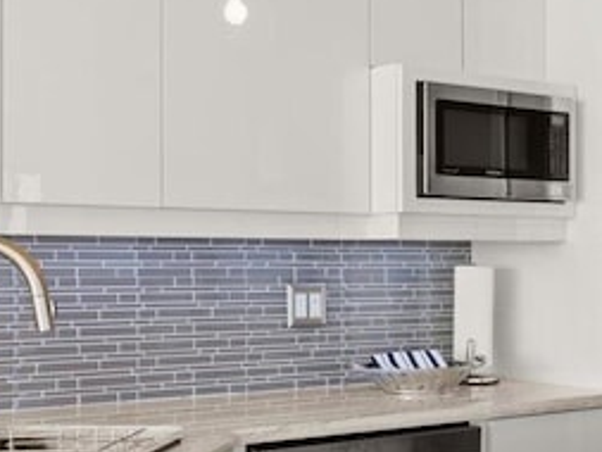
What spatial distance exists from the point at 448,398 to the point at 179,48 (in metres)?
1.11

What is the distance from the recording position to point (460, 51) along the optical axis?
136 inches

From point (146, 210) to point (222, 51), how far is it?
423 mm

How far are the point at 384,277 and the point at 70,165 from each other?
1.18 metres

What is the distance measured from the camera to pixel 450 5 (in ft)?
11.3

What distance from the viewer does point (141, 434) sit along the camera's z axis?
2.61 meters

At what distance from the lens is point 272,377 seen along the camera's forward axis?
3.45m

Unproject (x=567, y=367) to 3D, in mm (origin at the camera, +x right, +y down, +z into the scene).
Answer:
(770, 411, 3556)

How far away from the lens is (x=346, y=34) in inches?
127

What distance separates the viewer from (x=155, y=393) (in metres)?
3.25

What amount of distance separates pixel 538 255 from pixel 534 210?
26 cm

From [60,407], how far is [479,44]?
1.49 meters

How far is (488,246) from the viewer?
12.6ft

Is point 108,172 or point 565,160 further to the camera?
point 565,160

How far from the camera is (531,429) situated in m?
3.15

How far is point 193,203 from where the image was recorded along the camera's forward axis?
9.74ft

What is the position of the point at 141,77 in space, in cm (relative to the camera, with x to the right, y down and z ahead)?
(-36, -34, 290)

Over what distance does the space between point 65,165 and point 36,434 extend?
0.58m

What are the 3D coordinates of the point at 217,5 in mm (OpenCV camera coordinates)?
(-193, -521, 3029)
